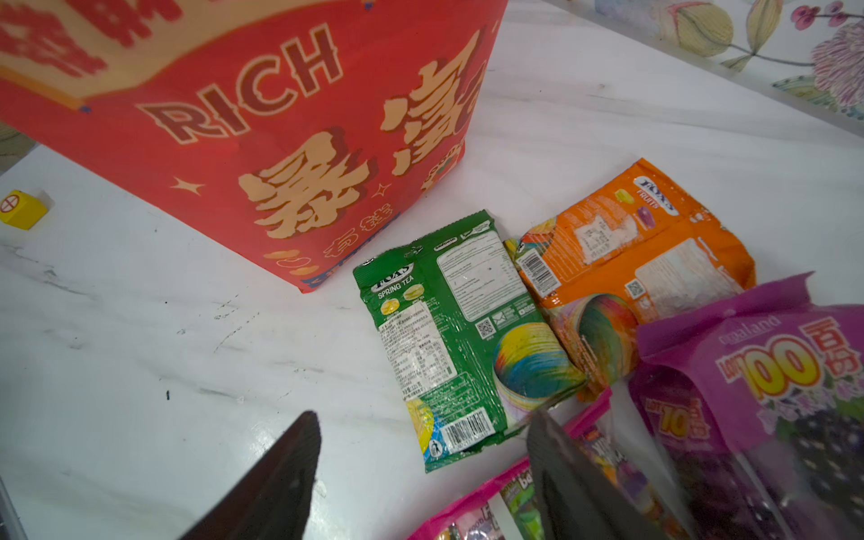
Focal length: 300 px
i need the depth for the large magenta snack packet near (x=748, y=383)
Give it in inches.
About 7 inches.
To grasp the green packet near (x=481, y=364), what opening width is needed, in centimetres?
I'd estimate 12 centimetres.
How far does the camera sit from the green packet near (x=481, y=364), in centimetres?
It's roughly 22 centimetres from the lens.
